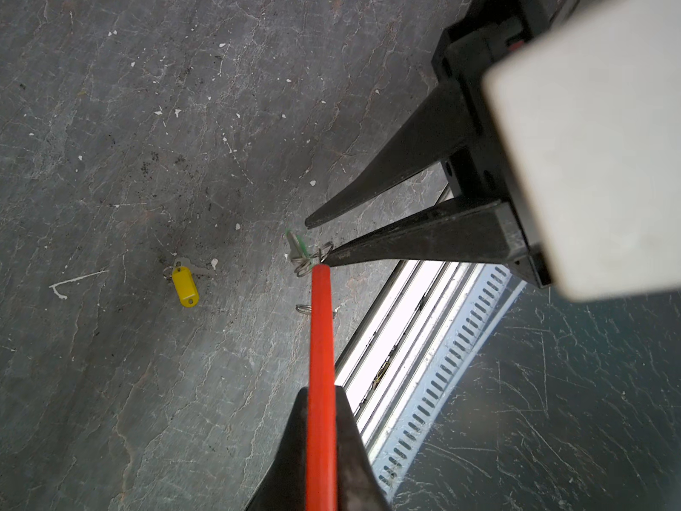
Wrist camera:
Question: Estimate the distance that separates the yellow-tagged key at pixel (184, 288) and the surface at (31, 418). [inches] Answer in a sentence.
Answer: The distance separating the yellow-tagged key at pixel (184, 288) and the surface at (31, 418) is roughly 8.4in.

Question: What's the depth to the table at pixel (46, 132) (inches)? Answer in a sentence.
Answer: From the lens, the table at pixel (46, 132) is about 13.4in away.

Question: Work out how far the yellow-tagged key at pixel (184, 288) is from the camera's viewpoint. [inches] Answer in a sentence.
Answer: The depth of the yellow-tagged key at pixel (184, 288) is 13.5in.

Question: In this picture, how far from the camera is the surface at (179, 310) (inches)? Answer in a sentence.
Answer: The distance between the lens and the surface at (179, 310) is 13.5in.

Question: Estimate the camera's range to the surface at (139, 343). [inches] Answer in a sentence.
Answer: The distance from the camera to the surface at (139, 343) is 13.2in.

Question: Has the surface at (100, 116) got more than 30in of space between it and the camera? Answer yes or no.
Answer: No

